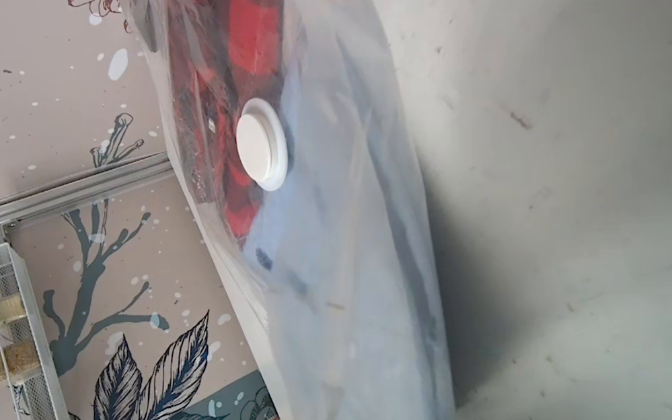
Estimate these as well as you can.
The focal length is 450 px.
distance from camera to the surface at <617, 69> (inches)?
4.7 inches
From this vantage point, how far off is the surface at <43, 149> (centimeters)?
78.2 centimeters
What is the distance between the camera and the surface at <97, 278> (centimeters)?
84.5 centimeters
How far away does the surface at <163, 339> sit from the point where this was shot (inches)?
32.8 inches
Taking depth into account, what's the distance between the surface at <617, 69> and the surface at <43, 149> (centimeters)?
89.6 centimeters
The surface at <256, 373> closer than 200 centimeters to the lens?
yes
